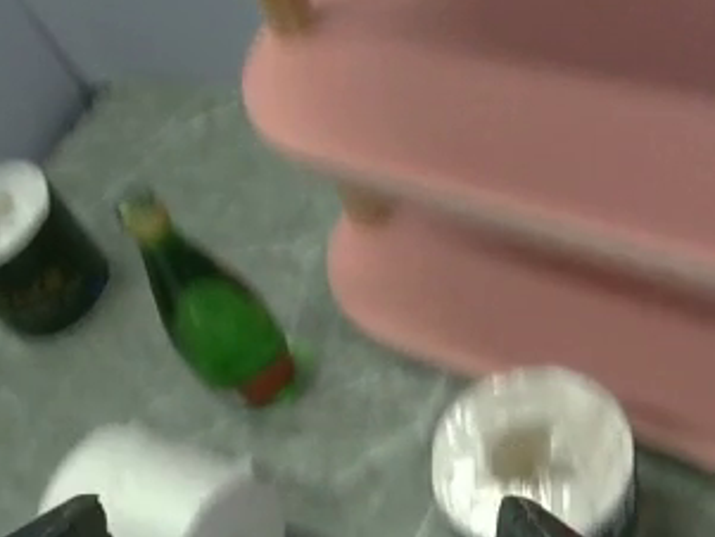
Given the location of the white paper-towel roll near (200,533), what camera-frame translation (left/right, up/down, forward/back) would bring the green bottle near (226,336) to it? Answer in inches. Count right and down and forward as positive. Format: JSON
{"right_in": -0.2, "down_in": 4.4, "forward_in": -3.5}
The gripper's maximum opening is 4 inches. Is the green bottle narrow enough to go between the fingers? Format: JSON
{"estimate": true}
